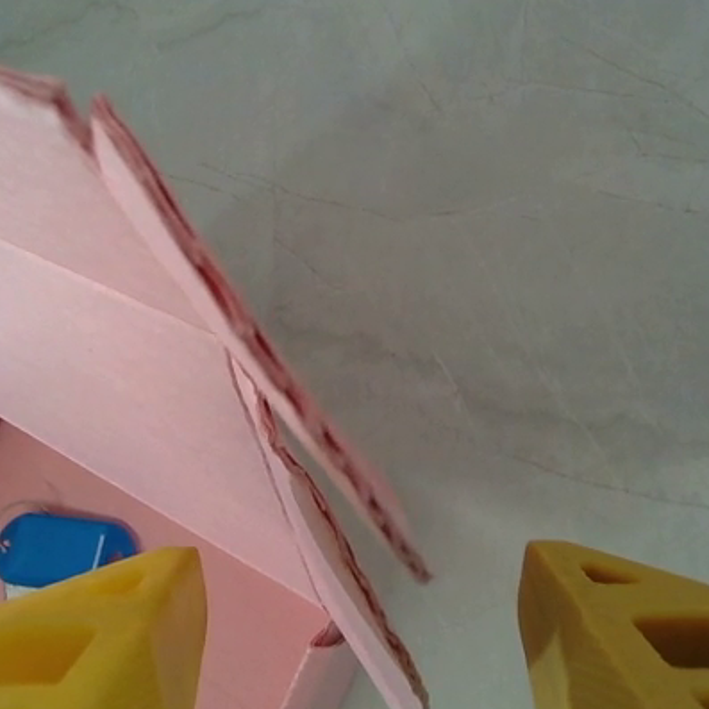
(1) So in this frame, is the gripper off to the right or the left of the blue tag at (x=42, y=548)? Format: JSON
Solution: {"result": "right"}
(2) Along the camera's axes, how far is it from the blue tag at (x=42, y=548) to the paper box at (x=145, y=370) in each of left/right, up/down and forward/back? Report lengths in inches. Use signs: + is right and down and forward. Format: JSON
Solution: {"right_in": 2.7, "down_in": -2.6, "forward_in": -4.7}
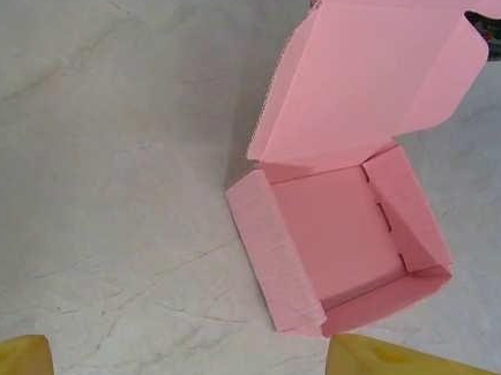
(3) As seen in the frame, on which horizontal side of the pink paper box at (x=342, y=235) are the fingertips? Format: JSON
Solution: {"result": "left"}
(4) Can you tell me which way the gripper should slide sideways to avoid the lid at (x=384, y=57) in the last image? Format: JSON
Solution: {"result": "left"}
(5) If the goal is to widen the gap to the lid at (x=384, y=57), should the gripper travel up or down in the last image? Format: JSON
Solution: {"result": "down"}
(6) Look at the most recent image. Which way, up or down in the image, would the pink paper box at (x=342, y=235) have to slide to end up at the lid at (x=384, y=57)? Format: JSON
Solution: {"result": "up"}
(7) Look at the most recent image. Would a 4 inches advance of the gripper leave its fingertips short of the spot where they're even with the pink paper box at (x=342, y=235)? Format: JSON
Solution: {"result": true}
